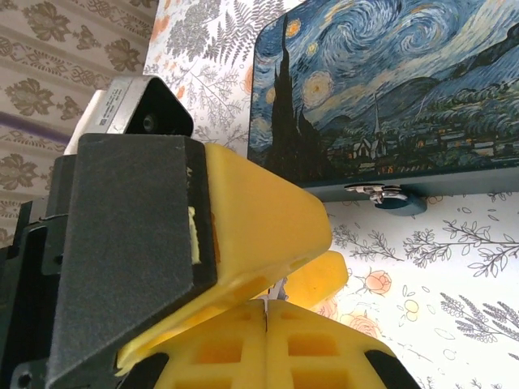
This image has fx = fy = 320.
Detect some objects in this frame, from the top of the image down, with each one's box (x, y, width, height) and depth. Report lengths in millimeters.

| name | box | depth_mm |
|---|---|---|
| beige patterned curtain | [0, 0, 157, 247] | 590 |
| blue painted box | [248, 0, 271, 200] | 147 |

